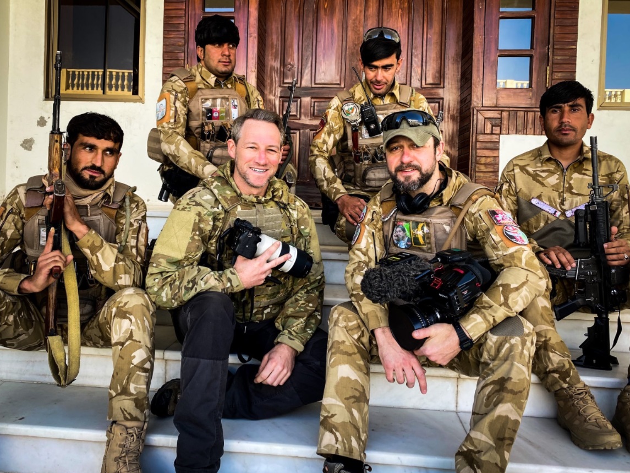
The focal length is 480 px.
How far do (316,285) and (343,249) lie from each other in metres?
1.10

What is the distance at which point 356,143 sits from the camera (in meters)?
3.22

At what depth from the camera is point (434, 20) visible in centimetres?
445

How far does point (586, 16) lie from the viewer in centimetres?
417

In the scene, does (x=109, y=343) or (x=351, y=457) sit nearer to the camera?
(x=351, y=457)

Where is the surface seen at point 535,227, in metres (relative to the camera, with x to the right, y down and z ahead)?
(1.27, -0.05, 2.80)

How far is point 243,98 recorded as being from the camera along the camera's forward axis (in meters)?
3.32

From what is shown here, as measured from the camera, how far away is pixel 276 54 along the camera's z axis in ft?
15.0

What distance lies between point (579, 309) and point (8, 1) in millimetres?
5390

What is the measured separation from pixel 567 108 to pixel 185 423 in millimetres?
2602

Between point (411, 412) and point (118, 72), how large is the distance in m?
4.22

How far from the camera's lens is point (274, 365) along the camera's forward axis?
1969 mm

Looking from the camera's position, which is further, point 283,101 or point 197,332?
point 283,101

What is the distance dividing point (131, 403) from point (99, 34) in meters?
4.59

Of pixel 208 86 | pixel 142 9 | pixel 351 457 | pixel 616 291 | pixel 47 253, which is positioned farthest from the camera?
pixel 142 9

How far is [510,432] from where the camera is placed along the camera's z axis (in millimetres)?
1596

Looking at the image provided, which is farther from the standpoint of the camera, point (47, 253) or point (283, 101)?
point (283, 101)

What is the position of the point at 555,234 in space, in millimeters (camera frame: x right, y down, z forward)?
(1365, -9, 2745)

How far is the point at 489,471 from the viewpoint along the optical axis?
61.9 inches

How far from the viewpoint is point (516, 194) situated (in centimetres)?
285

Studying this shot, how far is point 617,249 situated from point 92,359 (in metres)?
2.65

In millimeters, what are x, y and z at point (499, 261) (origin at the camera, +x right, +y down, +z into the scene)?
(734, 98, 1924)

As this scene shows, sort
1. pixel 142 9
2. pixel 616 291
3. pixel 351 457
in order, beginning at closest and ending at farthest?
1. pixel 351 457
2. pixel 616 291
3. pixel 142 9
